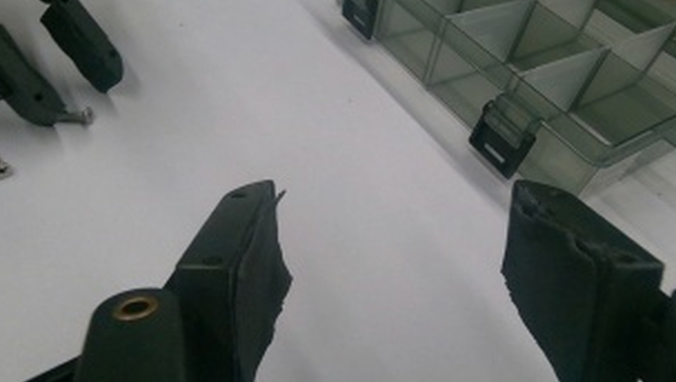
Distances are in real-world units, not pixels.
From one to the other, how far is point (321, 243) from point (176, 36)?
0.154 meters

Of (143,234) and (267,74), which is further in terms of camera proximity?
(267,74)

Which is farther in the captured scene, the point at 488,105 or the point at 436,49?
the point at 436,49

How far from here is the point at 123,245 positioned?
17.8 cm

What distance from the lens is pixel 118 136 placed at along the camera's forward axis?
212 millimetres

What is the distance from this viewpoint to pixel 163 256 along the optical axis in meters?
0.177

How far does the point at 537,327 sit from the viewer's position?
0.087 metres

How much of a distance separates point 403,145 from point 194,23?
0.467 ft

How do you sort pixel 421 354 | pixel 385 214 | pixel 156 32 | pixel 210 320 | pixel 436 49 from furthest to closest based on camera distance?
pixel 156 32
pixel 436 49
pixel 385 214
pixel 421 354
pixel 210 320

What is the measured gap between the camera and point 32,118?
20.0 cm

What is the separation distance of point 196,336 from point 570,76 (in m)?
0.216

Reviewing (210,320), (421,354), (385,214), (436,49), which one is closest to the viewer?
(210,320)

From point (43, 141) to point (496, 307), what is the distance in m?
0.196

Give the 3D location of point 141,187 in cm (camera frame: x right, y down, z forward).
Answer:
(-7.9, -0.1, 19.6)

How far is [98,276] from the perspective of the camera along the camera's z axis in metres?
0.169

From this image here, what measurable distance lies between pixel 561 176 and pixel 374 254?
8.7 cm

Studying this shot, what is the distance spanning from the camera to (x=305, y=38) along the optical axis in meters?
0.277

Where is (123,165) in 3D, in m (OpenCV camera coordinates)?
(-0.089, -0.011, 0.202)

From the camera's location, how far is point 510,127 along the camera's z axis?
0.202 metres

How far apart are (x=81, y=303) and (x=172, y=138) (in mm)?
81

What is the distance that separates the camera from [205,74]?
24.7 centimetres

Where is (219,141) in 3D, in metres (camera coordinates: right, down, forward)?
(-0.053, -0.022, 0.218)
